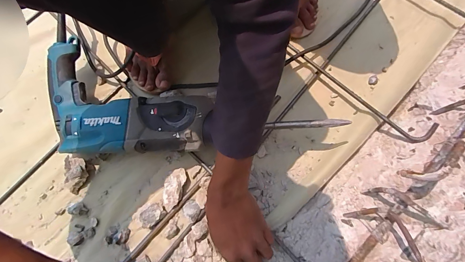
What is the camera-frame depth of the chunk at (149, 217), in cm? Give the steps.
Edge pixels: (142, 226), (163, 208)
Physical size across the view ≈ 4.6 cm
Size in pixels = sqrt((163 - 142)^2 + (226 - 208)^2) = 28 px
Focal length ≈ 260 px
Distance from the camera = focal length * physical size / size in pixels = 260 * 4.6 / 28 = 42.7 cm
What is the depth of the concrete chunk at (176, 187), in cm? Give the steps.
Edge pixels: (179, 168), (167, 212)
Physical size across the view ≈ 7.7 cm
Size in pixels = sqrt((179 - 167)^2 + (212 - 168)^2) = 46 px
Distance from the camera = focal length * physical size / size in pixels = 260 * 7.7 / 46 = 43.5 cm
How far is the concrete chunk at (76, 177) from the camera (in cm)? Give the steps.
Edge pixels: (75, 156), (76, 194)
Physical size across the view ≈ 6.5 cm
Size in pixels = sqrt((76 - 75)^2 + (194 - 156)^2) = 38 px
Distance from the camera = focal length * physical size / size in pixels = 260 * 6.5 / 38 = 44.5 cm
